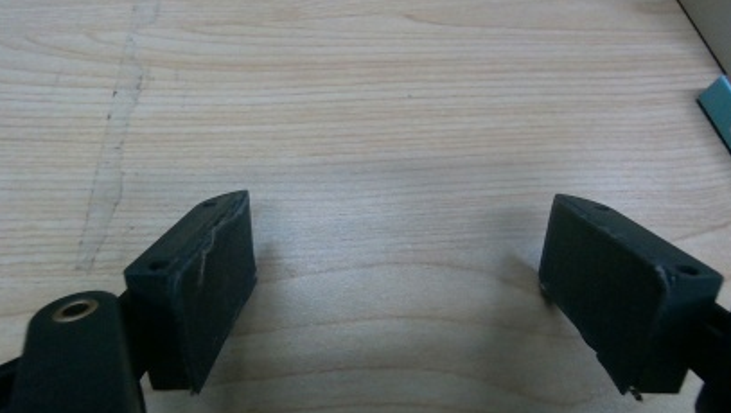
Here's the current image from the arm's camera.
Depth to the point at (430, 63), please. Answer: 138 mm
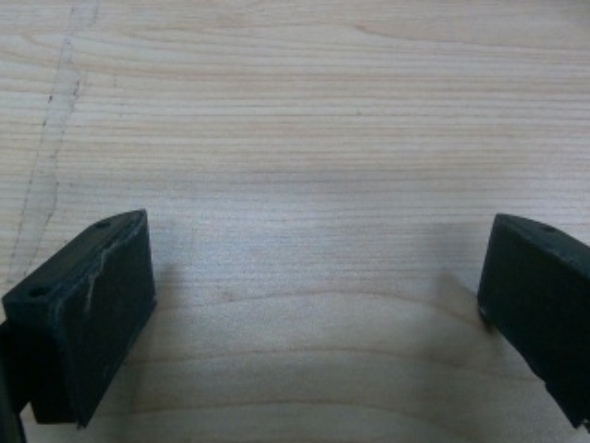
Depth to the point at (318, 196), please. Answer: 115 mm
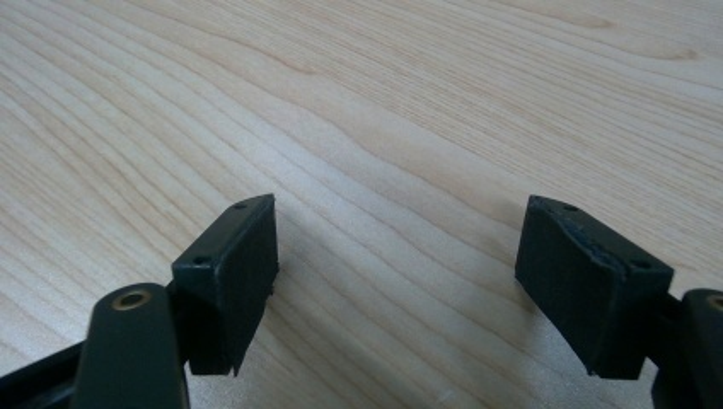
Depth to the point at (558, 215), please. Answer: 77 mm
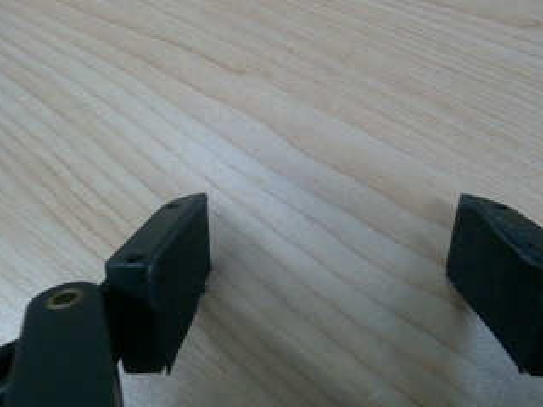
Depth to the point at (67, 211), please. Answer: 119 mm
